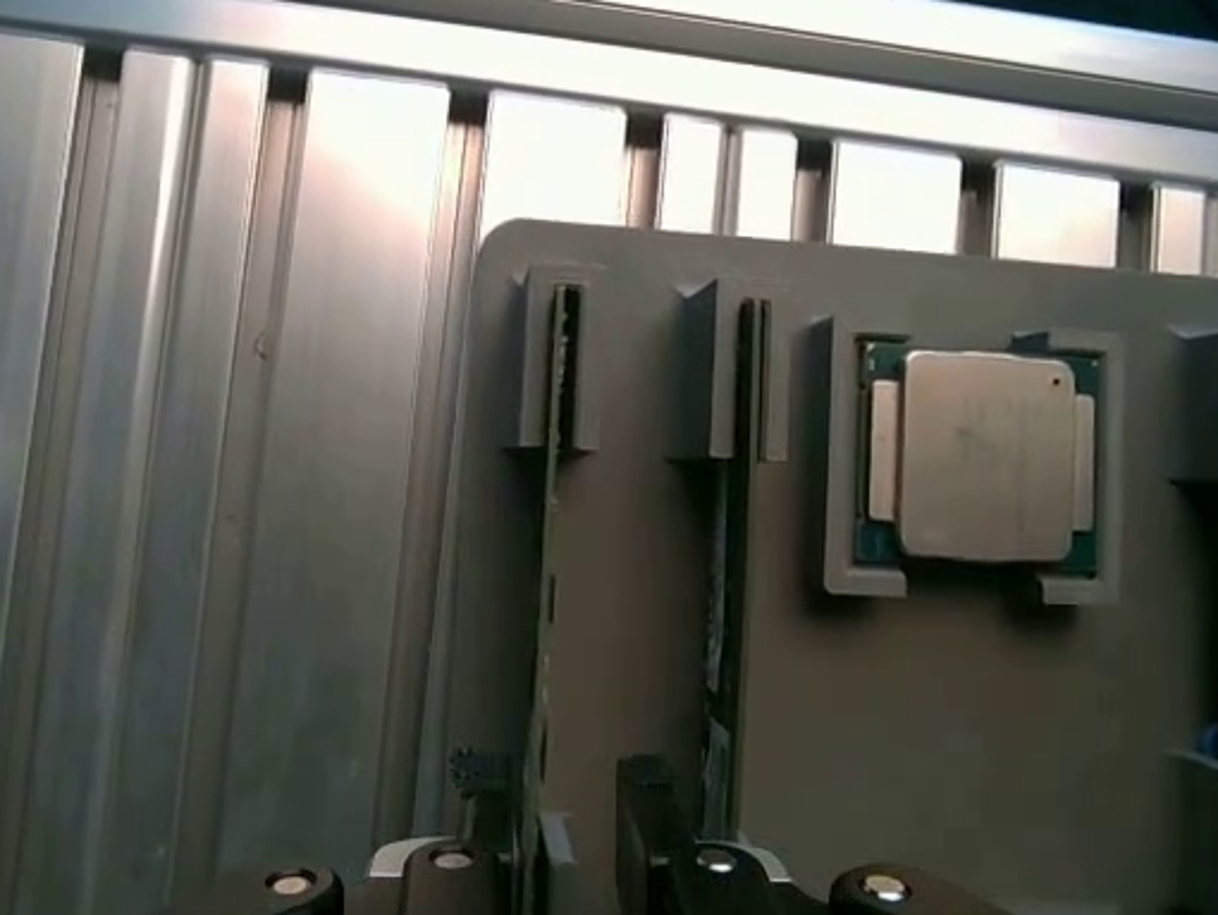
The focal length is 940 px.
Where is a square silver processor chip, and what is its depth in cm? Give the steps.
Location: (987, 419)
Opposite edges: (984, 562), (991, 355)
Size in the image = √((991 − 984)² + (562 − 355)²) = 207 px
Real size ≈ 4.3 cm
Depth = focal length × real size / size in the image = 940 × 4.3 / 207 = 19.5 cm
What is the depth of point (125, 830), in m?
0.20
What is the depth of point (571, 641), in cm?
19.7
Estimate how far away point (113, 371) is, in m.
0.20
